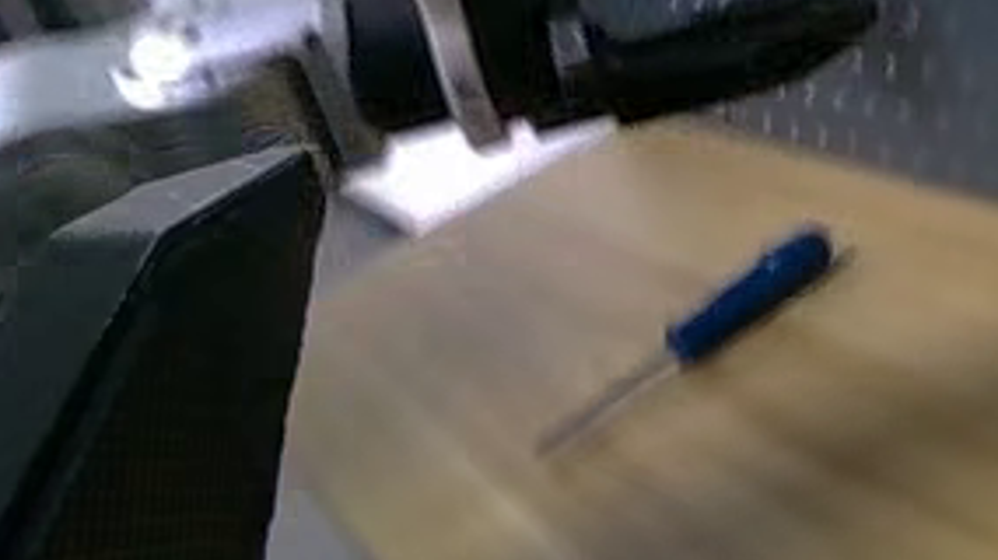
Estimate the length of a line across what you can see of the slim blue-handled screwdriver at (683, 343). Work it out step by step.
Physical size ≈ 14.8 cm
Edges: (538, 447), (829, 241)
Size in pixels = √((829 - 538)² + (447 - 241)²) = 357 px
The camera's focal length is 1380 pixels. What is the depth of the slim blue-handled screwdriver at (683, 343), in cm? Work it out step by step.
Depth = focal length × physical size / size in pixels = 1380 × 14.8 / 357 = 57.2 cm
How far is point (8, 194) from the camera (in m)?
0.353
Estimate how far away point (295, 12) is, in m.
0.379
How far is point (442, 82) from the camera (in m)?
0.383
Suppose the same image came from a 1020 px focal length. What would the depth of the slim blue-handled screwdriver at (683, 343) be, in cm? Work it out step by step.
Depth = focal length × physical size / size in pixels = 1020 × 14.8 / 357 = 42.3 cm
